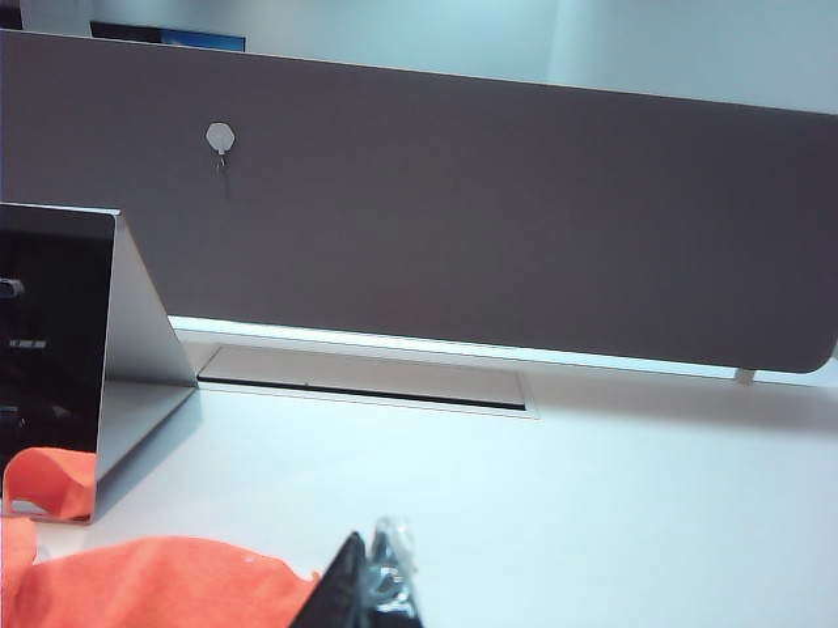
### Range to the orange cloth at pixel (54, 478)? Report lengths in m. Roughly is fine.
Its depth is about 0.44 m.

### can u tell if the orange cloth at pixel (54, 478) is left or right of gripper
Left, no doubt.

